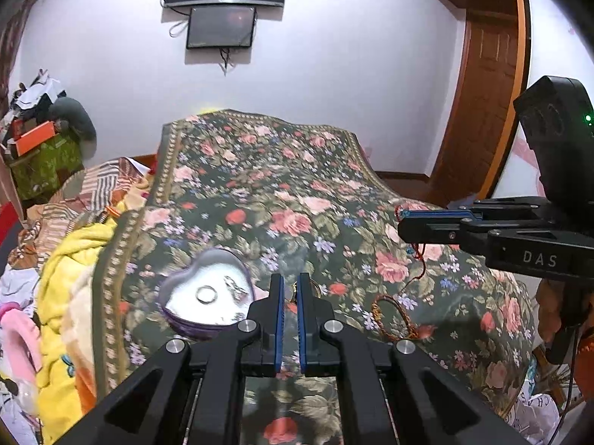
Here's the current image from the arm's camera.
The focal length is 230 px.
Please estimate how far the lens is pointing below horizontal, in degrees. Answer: 41
